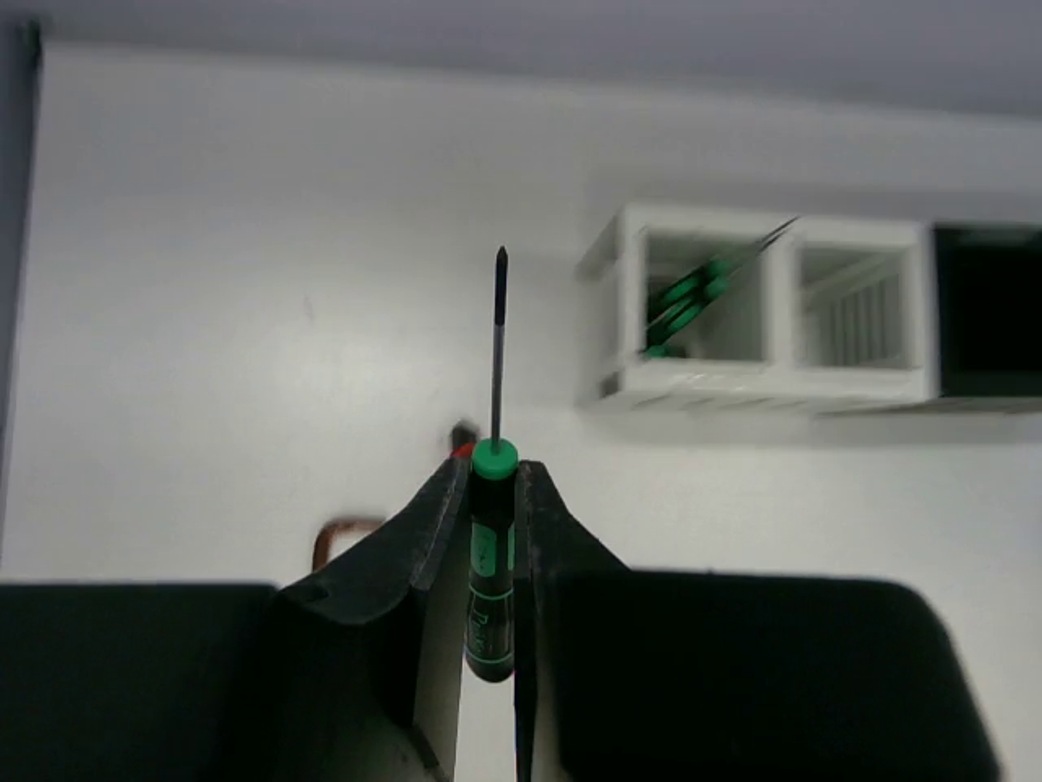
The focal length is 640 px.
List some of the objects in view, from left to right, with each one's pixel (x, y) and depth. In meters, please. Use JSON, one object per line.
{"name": "red black object", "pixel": [464, 435], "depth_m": 0.443}
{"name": "white plastic bin", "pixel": [730, 328], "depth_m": 0.393}
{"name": "white plastic bin", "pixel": [850, 298], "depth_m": 0.424}

